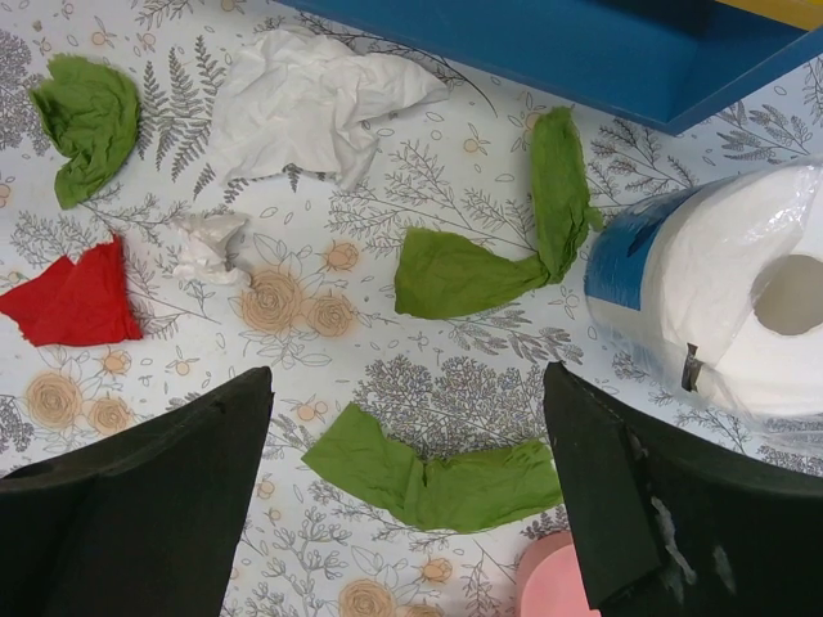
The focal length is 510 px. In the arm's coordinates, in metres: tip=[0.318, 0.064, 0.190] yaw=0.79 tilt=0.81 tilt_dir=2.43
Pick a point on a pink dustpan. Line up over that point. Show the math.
Pink dustpan: at (549, 581)
Spot straight below the gripper: (429, 326)
Offset right in the picture ≈ 0.077 m
Offset up in the picture ≈ -0.157 m
Picture right, in the arm's axes = (cos(yaw), sin(yaw)) = (cos(0.79), sin(0.79)) = (0.704, 0.710)
Picture up, in the arm's axes = (-sin(yaw), cos(yaw)) = (-0.710, 0.704)
Move = offset right × picture right + offset up × picture up = 0.077 × (0.704, 0.710) + (-0.157) × (-0.710, 0.704) = (0.166, -0.056) m
Goal = tip + move = (0.318, 0.064) + (0.166, -0.056) = (0.484, 0.008) m
Length of the move = √(0.166² + (-0.056)²) = 0.175 m
Lined up before the move (within 0.02 m)? 0.175 ≥ 0.02, so no
